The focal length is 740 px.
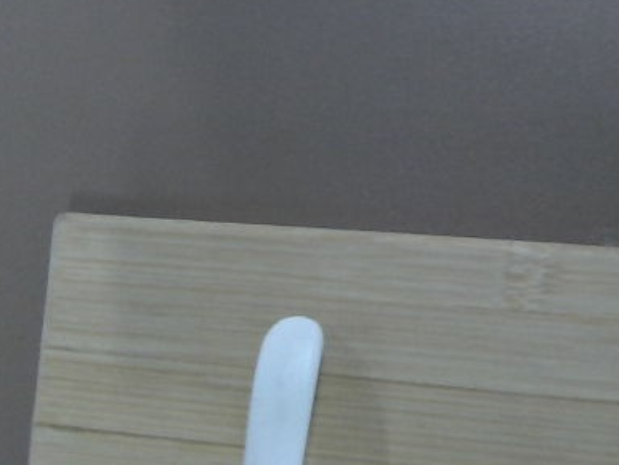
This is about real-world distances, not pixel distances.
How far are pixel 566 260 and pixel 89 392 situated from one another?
0.145 metres

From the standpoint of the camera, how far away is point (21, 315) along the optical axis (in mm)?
254

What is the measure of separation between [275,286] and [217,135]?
56mm

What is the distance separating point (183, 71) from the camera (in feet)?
0.808

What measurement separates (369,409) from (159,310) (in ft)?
0.225

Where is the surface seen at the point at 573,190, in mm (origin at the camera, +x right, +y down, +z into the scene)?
(79, -13, 217)

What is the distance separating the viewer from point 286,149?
0.237 m

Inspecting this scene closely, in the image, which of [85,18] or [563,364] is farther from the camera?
[85,18]

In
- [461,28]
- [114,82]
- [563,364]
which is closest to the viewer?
[563,364]

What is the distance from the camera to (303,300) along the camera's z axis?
0.711ft

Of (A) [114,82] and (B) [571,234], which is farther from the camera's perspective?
(A) [114,82]

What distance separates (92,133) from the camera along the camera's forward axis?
0.252 metres

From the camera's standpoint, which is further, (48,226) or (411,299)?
(48,226)

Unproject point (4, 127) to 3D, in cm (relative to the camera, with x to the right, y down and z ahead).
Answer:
(-10.3, -3.6, 25.9)

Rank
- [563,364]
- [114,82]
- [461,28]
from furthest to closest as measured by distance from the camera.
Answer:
[114,82] → [461,28] → [563,364]

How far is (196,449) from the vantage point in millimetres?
221

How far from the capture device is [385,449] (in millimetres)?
209

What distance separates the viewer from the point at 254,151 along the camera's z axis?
0.239 meters

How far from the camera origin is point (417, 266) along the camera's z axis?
21.0cm

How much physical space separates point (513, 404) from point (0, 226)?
0.175 m

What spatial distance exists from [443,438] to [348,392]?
0.096 feet

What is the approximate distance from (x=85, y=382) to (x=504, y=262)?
12.8 centimetres

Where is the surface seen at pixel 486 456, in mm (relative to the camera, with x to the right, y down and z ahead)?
(49, 61, 203)
